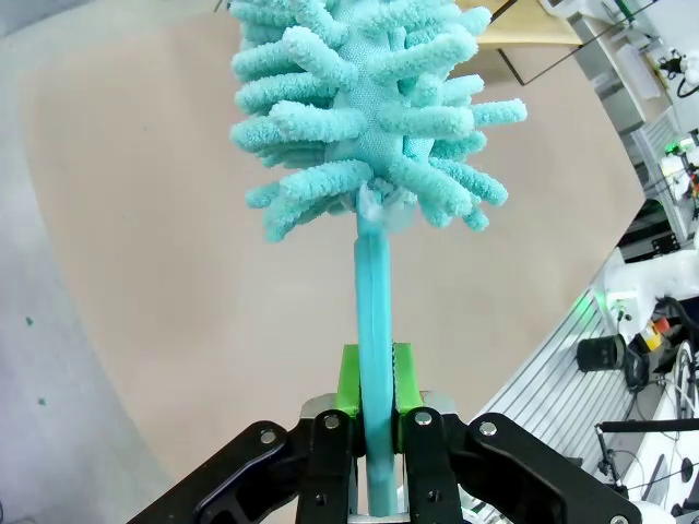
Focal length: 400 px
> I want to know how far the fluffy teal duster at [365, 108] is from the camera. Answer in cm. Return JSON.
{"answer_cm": 10.4}
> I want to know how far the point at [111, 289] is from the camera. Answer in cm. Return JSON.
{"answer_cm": 30.7}
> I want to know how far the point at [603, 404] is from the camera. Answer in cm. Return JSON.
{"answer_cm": 81.5}
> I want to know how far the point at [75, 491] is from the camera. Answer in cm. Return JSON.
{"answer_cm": 26.0}
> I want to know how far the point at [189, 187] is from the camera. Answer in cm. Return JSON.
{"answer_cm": 35.8}
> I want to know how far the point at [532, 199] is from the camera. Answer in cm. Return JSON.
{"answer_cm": 59.5}
